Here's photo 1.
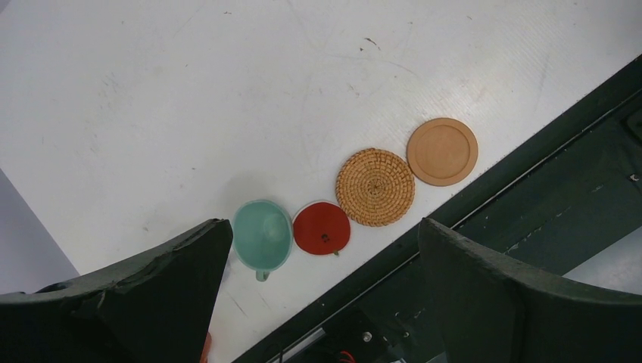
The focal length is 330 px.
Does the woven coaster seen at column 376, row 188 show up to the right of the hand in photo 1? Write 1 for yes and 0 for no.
1

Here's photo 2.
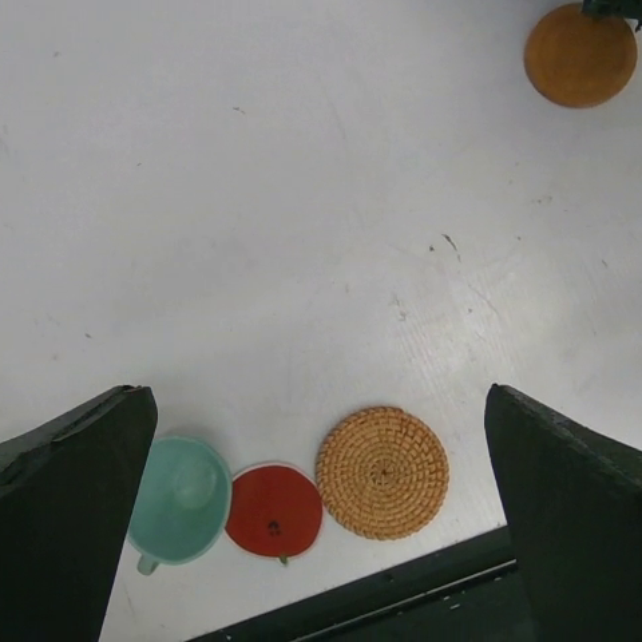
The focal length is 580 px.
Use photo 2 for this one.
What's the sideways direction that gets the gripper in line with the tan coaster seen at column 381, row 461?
right

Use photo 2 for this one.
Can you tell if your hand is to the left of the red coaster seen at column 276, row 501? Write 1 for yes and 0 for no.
0

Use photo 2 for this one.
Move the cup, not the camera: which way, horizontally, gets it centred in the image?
right

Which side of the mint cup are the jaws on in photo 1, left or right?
right

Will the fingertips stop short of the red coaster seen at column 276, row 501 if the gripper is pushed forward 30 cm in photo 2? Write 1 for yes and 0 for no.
0

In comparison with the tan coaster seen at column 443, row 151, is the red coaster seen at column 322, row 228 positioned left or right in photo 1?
left

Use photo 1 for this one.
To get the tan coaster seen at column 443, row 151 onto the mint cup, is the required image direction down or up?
down

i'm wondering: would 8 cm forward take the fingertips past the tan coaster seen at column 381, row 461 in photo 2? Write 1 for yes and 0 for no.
0

